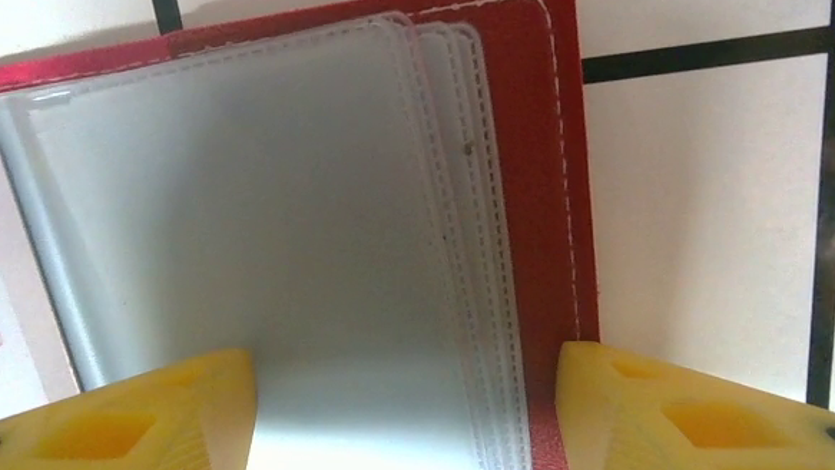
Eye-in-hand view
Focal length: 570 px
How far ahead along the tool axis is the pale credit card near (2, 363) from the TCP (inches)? 0.3 in
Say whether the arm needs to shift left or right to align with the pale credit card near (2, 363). left
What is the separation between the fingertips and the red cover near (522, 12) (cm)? 6.0 cm
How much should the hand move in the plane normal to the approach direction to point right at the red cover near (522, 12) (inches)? right 0.6 in / up 2.2 in
